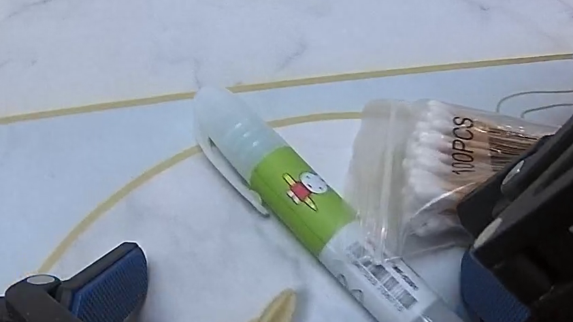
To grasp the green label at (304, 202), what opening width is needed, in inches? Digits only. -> 0.7
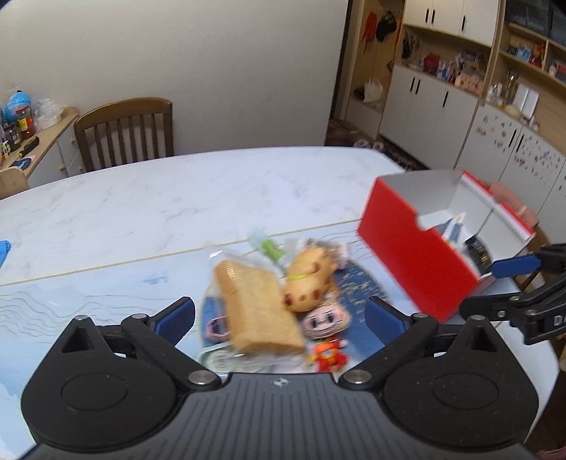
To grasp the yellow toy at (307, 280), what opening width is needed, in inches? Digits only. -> 1.9
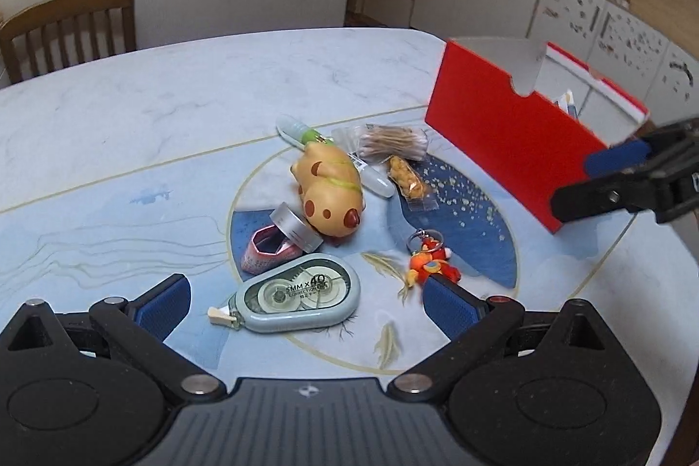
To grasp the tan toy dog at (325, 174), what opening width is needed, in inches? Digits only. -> 1.8
